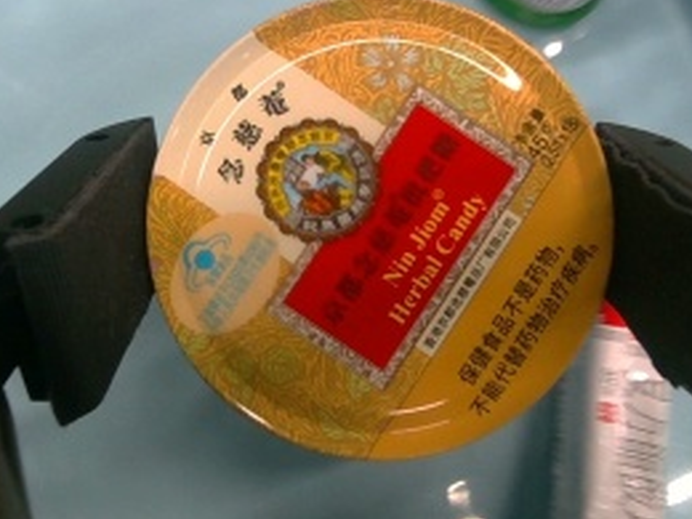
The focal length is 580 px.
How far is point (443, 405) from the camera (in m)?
0.078
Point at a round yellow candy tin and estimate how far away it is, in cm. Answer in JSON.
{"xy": [381, 192], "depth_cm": 7.9}
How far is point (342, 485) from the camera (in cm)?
12.5
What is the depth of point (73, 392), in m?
0.071
